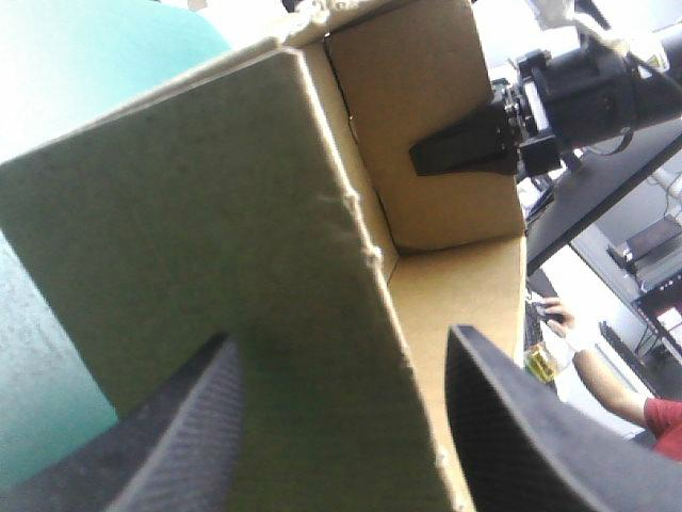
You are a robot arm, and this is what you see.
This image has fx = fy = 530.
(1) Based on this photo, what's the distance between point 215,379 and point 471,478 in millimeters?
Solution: 53
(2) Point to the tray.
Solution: 245,235
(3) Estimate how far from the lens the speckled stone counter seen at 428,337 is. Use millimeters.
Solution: No speckled stone counter visible.
